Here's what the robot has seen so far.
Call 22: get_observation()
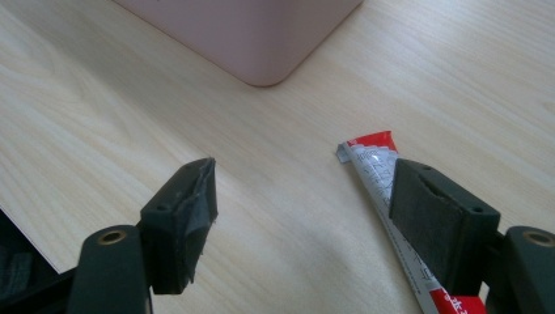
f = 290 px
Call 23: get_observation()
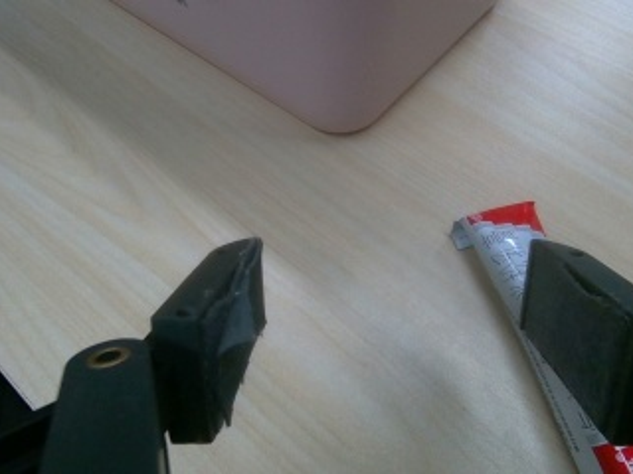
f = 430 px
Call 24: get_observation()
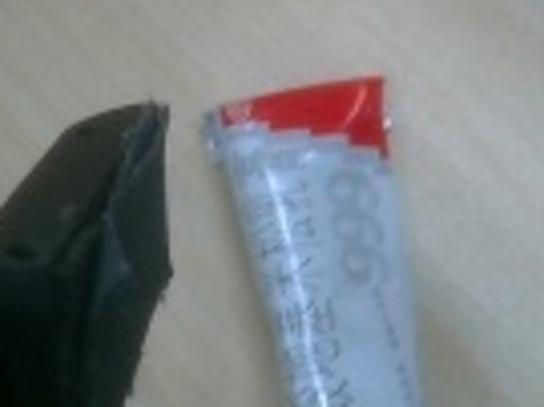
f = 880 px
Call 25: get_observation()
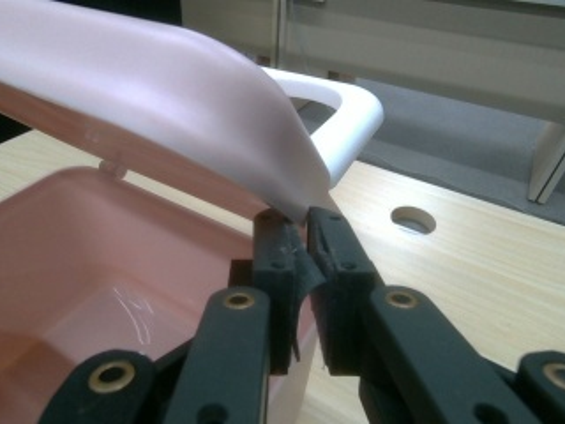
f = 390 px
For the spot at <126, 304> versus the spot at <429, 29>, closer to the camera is the spot at <126, 304>.
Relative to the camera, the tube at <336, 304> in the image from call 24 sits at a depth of 14 cm.
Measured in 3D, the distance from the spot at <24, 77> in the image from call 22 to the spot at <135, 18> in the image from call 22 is 8 cm.
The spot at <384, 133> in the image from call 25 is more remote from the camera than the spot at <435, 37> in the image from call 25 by 53 cm.
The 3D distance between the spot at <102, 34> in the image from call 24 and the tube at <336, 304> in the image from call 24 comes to 7 cm.
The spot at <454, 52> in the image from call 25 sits 138 cm from the camera.
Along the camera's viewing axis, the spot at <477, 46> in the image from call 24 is 16 cm out.
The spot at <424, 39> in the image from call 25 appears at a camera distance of 140 cm.
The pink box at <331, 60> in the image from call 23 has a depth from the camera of 15 cm.
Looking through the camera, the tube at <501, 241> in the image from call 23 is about 14 cm away.
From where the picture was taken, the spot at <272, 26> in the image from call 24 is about 17 cm away.
